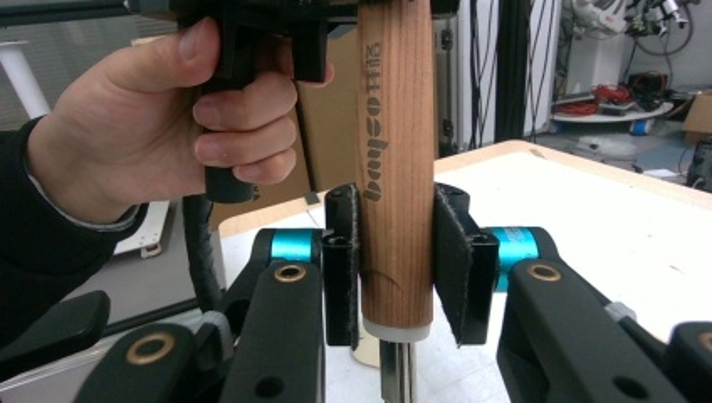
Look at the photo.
How far is the point at (623, 138) located from the point at (506, 54)?
1) 128.2 inches
2) 63.6 inches
3) 31.6 inches
4) 258.3 inches
2) 63.6 inches
How far is the metal shank near (395, 370) located from the printed handle near (395, 151)?
1) 3.9 inches
2) 2.3 inches
2) 2.3 inches
How far is the point at (534, 81) located from the point at (400, 316)?
1) 100.6 inches
2) 56.9 inches
1) 100.6 inches
How far is the point at (375, 269) located from the point at (192, 57)?
1) 4.2 inches
2) 2.7 inches
3) 1.7 inches
4) 1.1 inches
1) 4.2 inches
Which has the larger distance to the camera, the metal shank near (395, 370) or the point at (506, 54)?
1) the point at (506, 54)
2) the metal shank near (395, 370)
1) the point at (506, 54)
What depth does the camera see the printed handle near (395, 151) at?
1) 6.7 inches
2) 3.4 inches
3) 4.8 inches
4) 2.4 inches
2) 3.4 inches
what is distance of the point at (375, 269) to the camera
1) 1.9 inches
2) 7.0 inches
3) 3.6 inches
4) 13.6 inches
3) 3.6 inches
